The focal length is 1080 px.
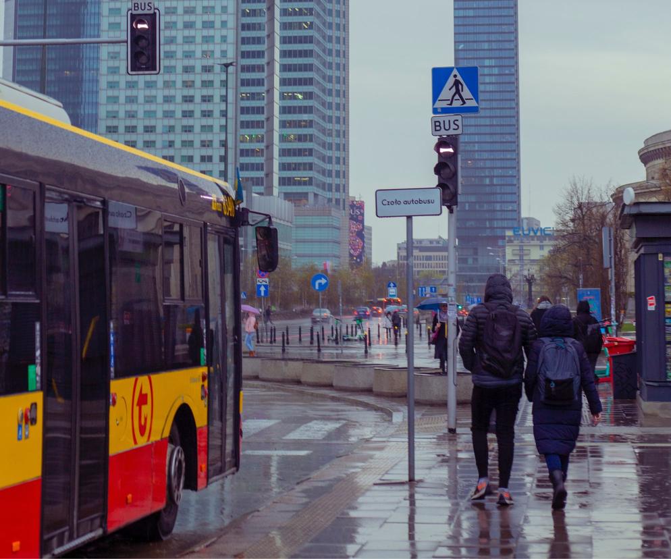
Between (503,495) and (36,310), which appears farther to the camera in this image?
(503,495)

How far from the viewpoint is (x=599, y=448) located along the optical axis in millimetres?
13055

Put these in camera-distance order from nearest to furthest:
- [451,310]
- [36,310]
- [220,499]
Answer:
[36,310] < [220,499] < [451,310]

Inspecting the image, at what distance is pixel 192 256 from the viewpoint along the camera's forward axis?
8.95m

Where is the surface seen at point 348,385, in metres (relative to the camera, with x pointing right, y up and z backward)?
(0.30, -2.38, -24.31)

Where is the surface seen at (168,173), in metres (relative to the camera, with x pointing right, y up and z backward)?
(-1.33, 0.84, -8.58)

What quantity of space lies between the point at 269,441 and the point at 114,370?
884 centimetres

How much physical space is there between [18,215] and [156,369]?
236cm

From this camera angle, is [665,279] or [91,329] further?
[665,279]

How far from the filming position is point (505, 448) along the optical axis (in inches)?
367

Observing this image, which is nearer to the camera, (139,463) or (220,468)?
(139,463)

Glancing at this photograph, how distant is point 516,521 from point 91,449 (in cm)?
352

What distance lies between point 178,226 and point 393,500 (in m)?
3.13

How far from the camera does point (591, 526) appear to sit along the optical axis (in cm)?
827

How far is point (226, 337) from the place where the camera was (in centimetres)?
989

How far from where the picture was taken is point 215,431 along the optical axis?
376 inches

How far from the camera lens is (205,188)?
9.55 m

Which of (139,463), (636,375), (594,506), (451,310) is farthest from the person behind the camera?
(636,375)

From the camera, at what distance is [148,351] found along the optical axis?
7.84 m

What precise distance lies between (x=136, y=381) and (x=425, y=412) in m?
11.8

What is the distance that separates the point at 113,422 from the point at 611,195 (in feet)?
235

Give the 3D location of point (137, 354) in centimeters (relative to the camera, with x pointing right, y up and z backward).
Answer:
(-139, -52, -760)

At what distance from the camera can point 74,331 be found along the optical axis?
21.4 feet
